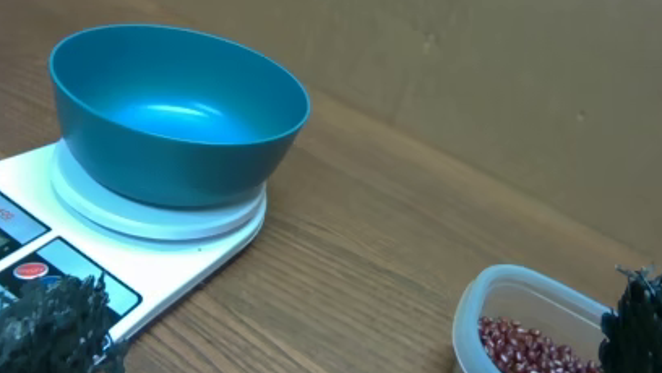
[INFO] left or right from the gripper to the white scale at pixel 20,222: Left
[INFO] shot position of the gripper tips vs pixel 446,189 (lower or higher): Lower
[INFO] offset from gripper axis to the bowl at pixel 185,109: Left by 14.5 centimetres, down by 10.1 centimetres
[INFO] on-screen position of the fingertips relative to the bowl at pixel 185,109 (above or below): Below
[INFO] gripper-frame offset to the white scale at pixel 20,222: Left by 19.9 centimetres, down by 11.1 centimetres, forward by 17.4 centimetres
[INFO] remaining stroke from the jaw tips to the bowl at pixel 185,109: 31.2 centimetres
